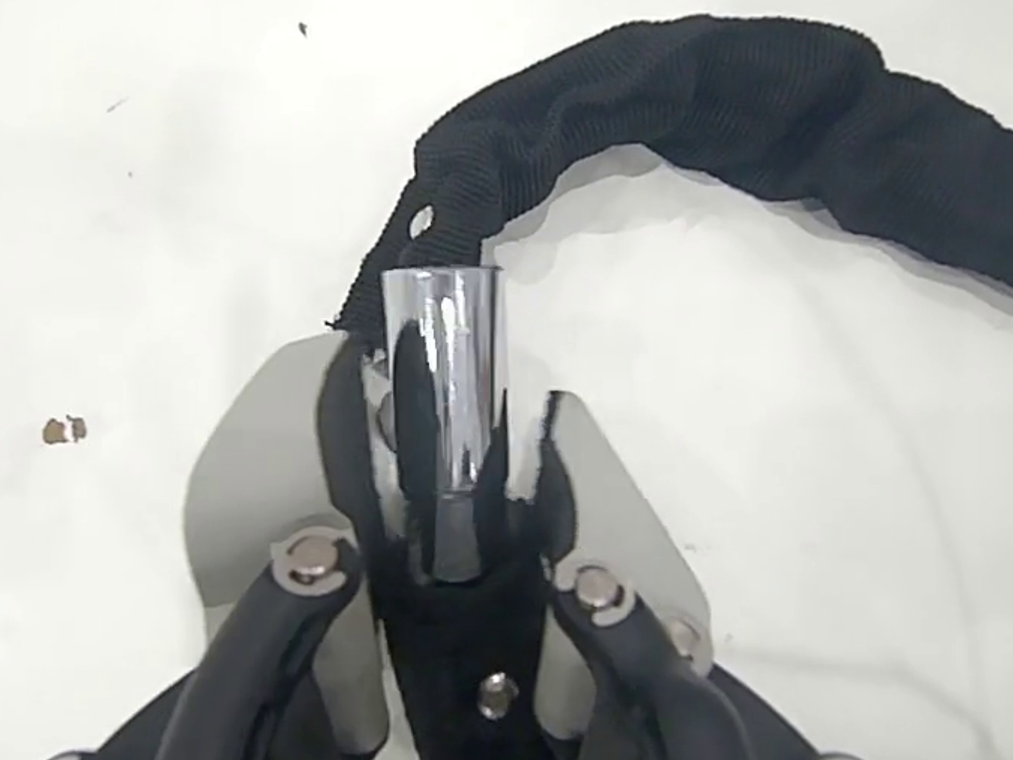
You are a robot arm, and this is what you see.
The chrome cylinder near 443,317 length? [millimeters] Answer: 49 mm
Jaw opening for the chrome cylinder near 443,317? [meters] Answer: 0.02 m
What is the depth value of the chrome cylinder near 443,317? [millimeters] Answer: 113 mm
